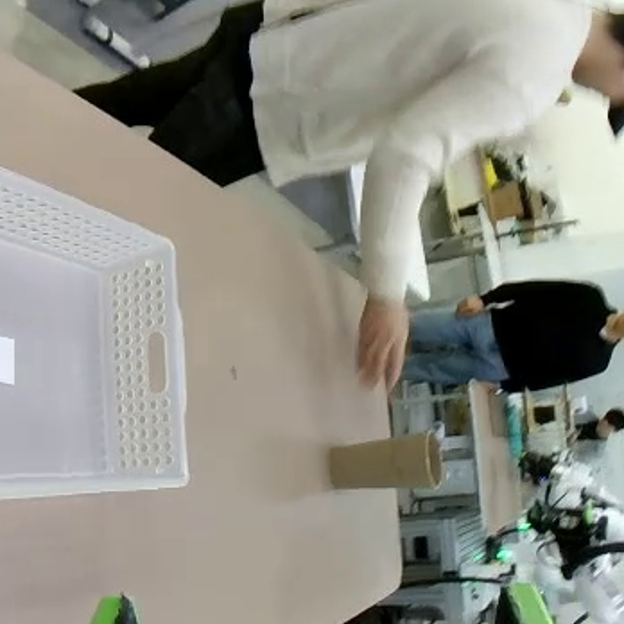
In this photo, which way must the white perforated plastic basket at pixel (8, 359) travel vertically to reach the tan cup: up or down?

down

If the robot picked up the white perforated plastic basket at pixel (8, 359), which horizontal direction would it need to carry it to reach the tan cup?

right

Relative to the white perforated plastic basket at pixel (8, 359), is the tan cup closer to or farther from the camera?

farther

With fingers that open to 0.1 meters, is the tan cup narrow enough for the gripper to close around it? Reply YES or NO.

YES.

